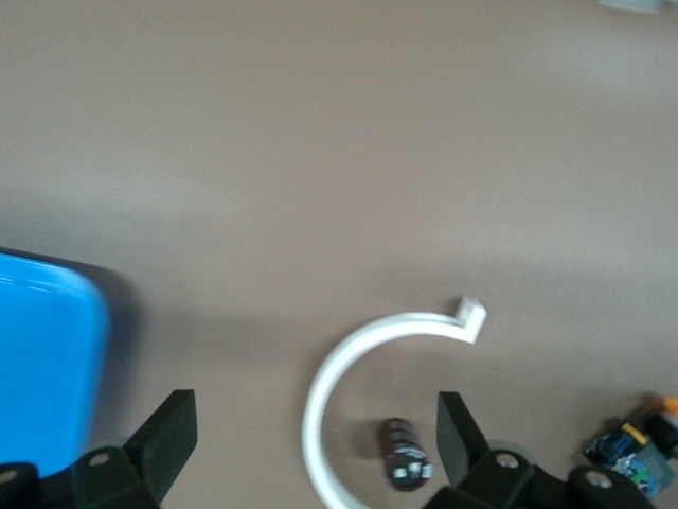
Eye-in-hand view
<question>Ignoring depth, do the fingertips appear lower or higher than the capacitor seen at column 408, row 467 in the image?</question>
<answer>higher</answer>
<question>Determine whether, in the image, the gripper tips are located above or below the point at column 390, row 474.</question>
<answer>above</answer>
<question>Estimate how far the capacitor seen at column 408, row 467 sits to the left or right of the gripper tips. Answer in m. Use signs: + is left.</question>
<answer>-0.05</answer>
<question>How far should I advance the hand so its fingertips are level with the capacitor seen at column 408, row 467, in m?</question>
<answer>0.08</answer>
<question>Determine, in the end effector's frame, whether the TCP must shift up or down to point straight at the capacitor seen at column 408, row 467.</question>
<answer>down</answer>
